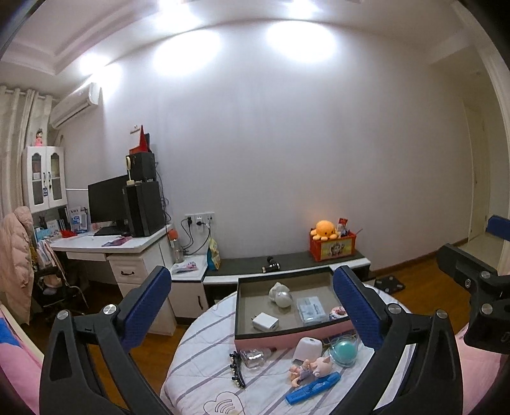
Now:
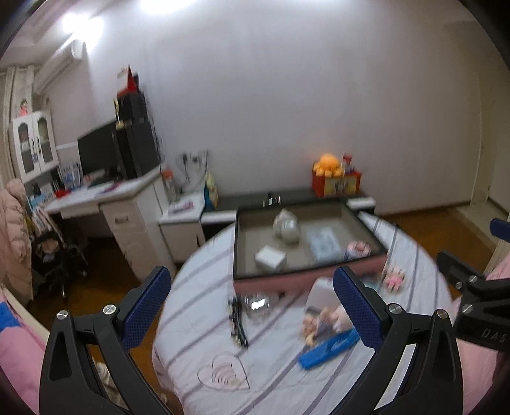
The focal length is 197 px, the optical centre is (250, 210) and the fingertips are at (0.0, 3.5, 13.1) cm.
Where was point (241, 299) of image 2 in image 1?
[241, 353]
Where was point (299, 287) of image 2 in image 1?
[287, 344]
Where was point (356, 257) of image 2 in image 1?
[339, 317]
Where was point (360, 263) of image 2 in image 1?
[341, 322]
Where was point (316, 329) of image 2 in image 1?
[300, 374]
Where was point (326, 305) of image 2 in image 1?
[308, 357]
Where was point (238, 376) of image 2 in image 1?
[237, 408]
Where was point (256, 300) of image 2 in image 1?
[253, 354]
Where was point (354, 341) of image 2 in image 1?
[332, 383]
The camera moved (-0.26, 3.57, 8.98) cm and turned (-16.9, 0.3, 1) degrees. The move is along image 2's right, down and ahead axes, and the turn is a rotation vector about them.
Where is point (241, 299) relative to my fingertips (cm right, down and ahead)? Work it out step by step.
Same point in image 1: (241, 353)
Lens distortion: too large to triangulate
Depth by eye ≈ 30.9 cm
Right of the camera ≈ -1.4 cm
Down from the camera ≈ 15.1 cm
Offset = (right, down, depth) − fingertips = (-1.4, 15.1, 30.9) − (0.0, 3.5, 13.1) = (-1.4, 11.6, 17.8) cm
Between the fingers? no
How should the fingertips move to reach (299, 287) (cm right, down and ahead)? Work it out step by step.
Same point in image 1: (287, 344)
Lens distortion: too large to triangulate
Depth by eye ≈ 30.5 cm
Right of the camera ≈ 8.2 cm
Down from the camera ≈ 12.9 cm
Offset = (right, down, depth) − fingertips = (8.2, 12.9, 30.5) − (0.0, 3.5, 13.1) = (8.2, 9.4, 17.4) cm
Between the fingers? no
